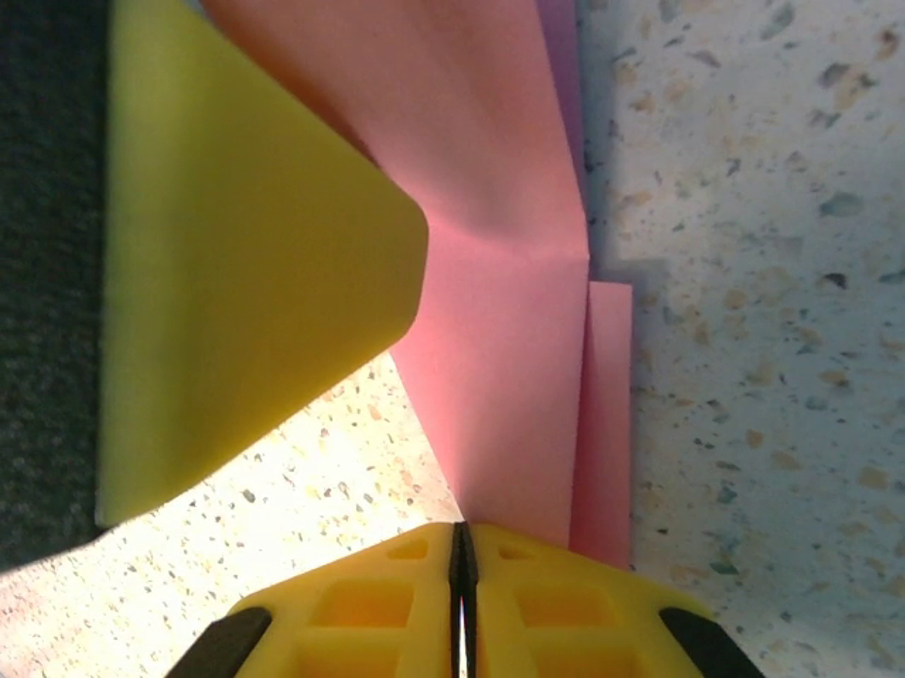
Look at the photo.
gripper-frame up/down to the paper at (441,91): 70 mm up.
sideways offset of the paper at (441,91) from fingertips: 3 mm left.
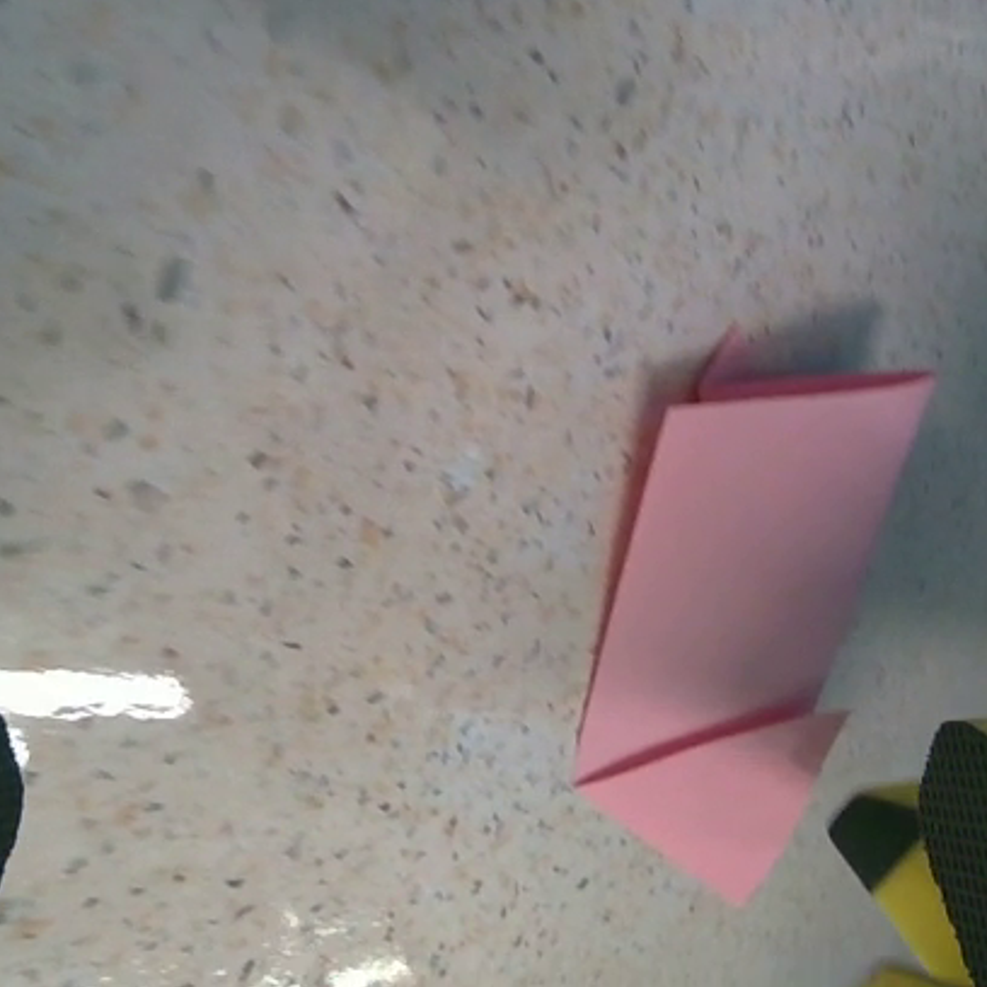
sideways offset of the paper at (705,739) from fingertips: 65 mm right.
